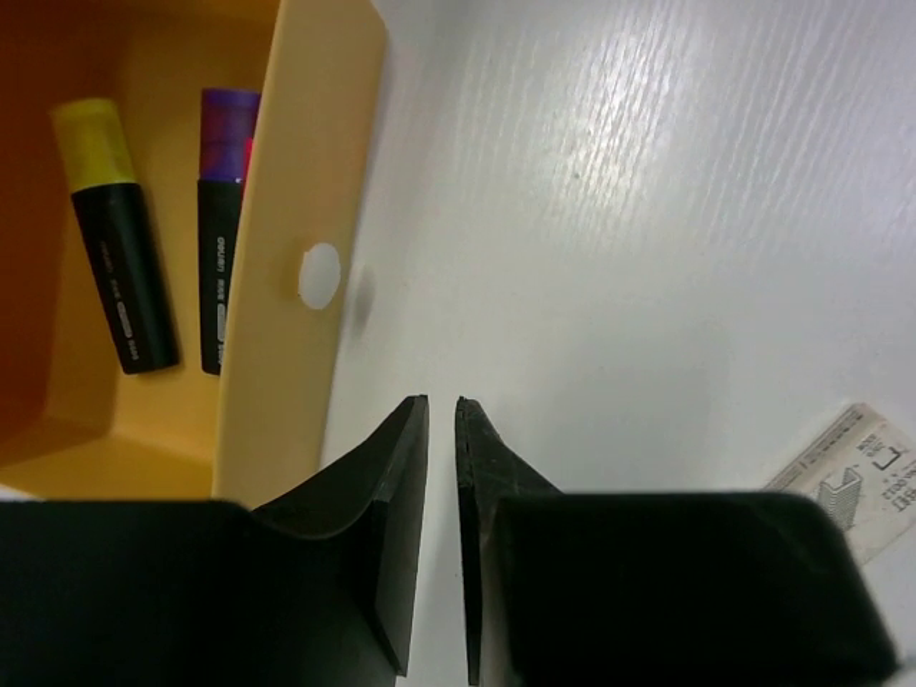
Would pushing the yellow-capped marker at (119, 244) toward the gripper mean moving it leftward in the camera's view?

No

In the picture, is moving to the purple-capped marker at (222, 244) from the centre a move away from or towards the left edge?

Towards

